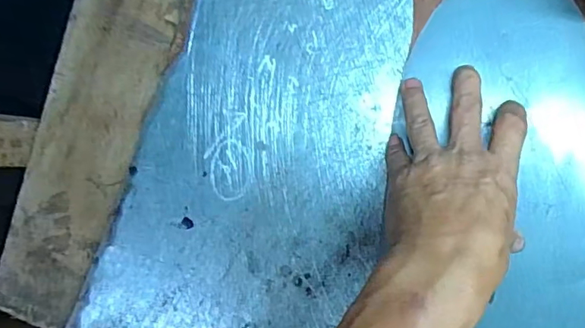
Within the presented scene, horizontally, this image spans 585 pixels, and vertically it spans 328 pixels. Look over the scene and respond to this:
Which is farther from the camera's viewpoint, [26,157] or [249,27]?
[26,157]

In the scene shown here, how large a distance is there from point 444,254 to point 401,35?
0.185 m

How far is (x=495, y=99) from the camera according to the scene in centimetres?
33.9

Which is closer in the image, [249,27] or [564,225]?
[564,225]

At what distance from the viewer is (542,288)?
1.095 feet

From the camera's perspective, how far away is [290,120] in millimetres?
380

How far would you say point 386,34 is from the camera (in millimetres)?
362

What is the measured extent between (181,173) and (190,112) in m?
0.047

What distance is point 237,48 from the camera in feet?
1.270

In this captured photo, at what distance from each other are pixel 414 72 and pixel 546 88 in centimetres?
9.2

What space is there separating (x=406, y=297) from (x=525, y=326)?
0.555ft

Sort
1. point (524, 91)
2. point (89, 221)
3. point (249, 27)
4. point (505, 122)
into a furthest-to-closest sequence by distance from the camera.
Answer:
point (89, 221), point (249, 27), point (524, 91), point (505, 122)

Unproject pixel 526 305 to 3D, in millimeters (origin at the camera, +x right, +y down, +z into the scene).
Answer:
(169, 102, 337)

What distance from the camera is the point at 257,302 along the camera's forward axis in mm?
387

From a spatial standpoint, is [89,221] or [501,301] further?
[89,221]

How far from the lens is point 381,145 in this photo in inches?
14.33

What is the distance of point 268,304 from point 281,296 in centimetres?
1.2

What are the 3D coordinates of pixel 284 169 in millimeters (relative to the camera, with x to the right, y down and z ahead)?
(-5, 4, 381)

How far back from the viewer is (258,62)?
1.261 ft

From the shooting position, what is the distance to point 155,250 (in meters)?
0.404

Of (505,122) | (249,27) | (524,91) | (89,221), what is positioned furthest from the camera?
(89,221)

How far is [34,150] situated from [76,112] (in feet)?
0.152

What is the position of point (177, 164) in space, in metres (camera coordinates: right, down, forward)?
(-0.086, 0.001, 0.399)
